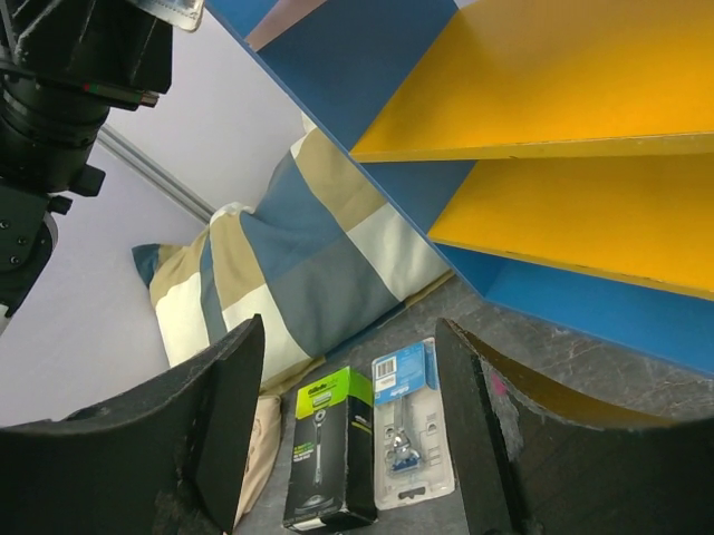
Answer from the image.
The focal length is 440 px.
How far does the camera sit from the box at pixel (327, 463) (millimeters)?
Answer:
510 millimeters from the camera.
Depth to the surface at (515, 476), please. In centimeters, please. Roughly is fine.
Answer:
Maybe 8 centimeters.
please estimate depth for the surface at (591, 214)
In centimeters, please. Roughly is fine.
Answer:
Somewhere near 35 centimeters.
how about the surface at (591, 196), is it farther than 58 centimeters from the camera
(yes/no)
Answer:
No.
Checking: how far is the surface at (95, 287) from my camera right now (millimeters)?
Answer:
I'd say 791 millimeters.
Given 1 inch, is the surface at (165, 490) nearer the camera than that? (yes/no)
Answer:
No.
